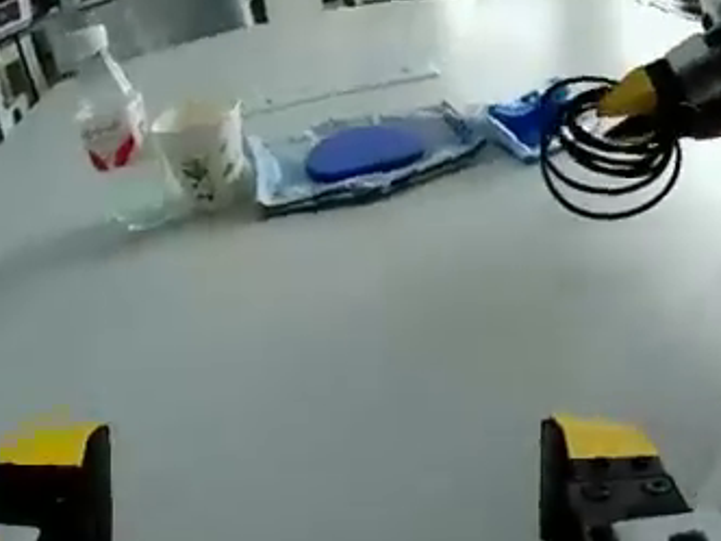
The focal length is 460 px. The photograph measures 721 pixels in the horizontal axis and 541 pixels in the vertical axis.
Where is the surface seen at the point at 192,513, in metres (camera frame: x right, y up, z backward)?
(-0.077, -0.118, -0.186)

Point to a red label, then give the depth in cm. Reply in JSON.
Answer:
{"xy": [116, 148], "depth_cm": 30.7}

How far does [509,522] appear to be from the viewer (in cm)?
17.2

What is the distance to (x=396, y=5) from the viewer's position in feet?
3.255

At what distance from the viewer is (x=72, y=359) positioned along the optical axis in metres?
0.261

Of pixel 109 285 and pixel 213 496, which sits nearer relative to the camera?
pixel 213 496

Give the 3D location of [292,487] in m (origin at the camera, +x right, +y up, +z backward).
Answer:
(-0.030, -0.102, -0.196)

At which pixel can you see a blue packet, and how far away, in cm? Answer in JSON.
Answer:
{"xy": [528, 120], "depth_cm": 40.5}

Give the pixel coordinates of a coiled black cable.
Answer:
(609, 164)

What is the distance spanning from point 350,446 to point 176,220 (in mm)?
255

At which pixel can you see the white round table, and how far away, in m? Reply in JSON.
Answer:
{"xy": [333, 361], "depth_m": 0.251}

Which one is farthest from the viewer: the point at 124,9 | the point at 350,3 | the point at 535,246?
the point at 350,3

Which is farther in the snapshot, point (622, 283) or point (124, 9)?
point (124, 9)

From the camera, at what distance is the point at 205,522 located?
0.601ft

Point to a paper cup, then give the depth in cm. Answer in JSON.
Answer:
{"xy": [200, 151], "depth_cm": 33.0}

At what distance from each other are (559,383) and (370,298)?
0.125 meters

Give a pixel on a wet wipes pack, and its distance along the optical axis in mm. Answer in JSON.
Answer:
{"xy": [368, 159], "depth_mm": 386}

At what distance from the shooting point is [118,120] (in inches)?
11.68

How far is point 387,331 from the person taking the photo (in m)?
0.263

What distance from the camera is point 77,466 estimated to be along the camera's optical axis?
0.077 meters

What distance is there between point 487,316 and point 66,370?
270mm

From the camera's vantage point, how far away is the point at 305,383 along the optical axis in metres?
0.241

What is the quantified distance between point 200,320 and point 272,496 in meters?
0.131
